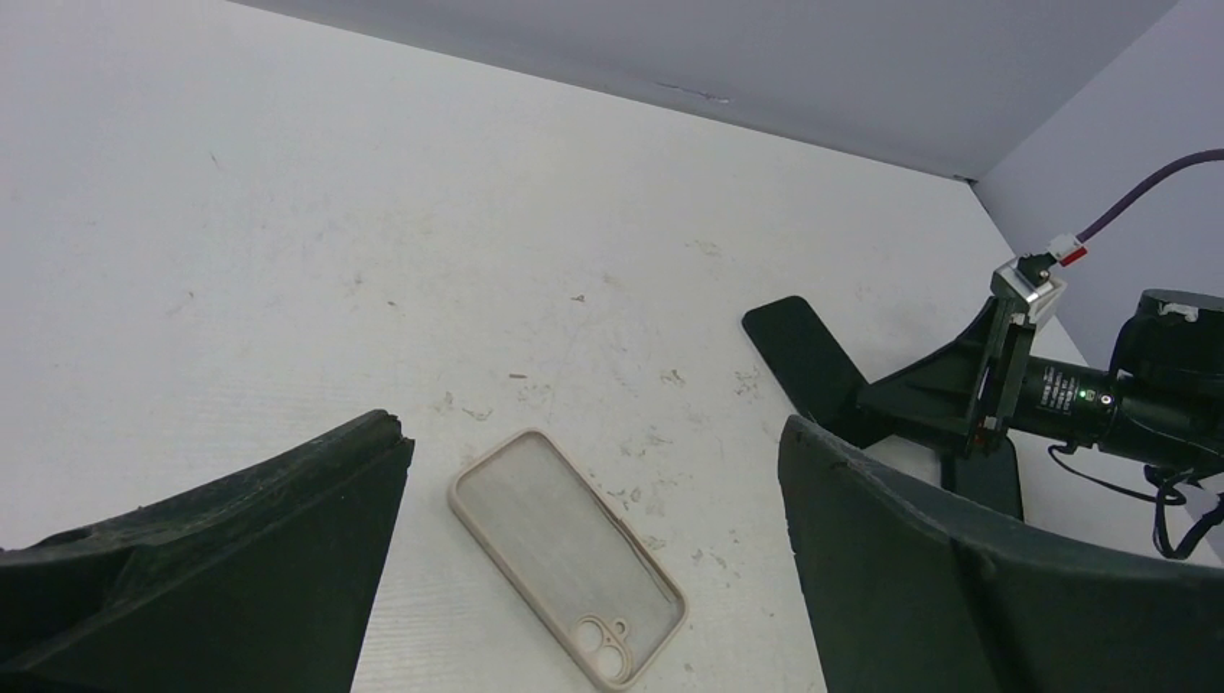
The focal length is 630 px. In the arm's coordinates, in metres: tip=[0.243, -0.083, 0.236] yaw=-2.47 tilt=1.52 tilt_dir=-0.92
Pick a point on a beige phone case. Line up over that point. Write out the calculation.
Beige phone case: pixel (567, 552)
Going straight down, the gripper lands at: (428, 628)
Gap right in the image ≈ 0.073 m
Gap up in the image ≈ 0.050 m
Image right, in the arm's axes = (cos(yaw), sin(yaw)) = (cos(-2.47), sin(-2.47)) = (-0.783, -0.622)
Image up, in the arm's axes = (-sin(yaw), cos(yaw)) = (0.622, -0.783)
Move = gap right * image right + gap up * image up = 0.073 * (-0.783, -0.622) + 0.050 * (0.622, -0.783) = (-0.026, -0.085) m
New position = tip + move = (0.243, -0.083) + (-0.026, -0.085) = (0.217, -0.168) m
Distance to move = sqrt((-0.026)^2 + (-0.085)^2) = 0.089 m
Lined up before the move (within 0.02 m)? 0.089 >= 0.02, so no
